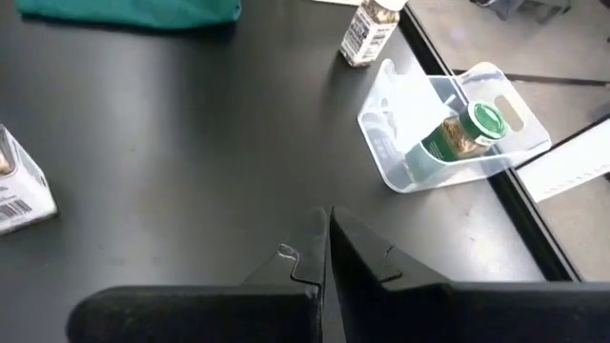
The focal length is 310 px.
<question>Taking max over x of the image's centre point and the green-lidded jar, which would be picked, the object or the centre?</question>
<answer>The object.</answer>
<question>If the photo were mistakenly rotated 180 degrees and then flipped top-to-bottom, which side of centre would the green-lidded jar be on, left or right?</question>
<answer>Left.</answer>
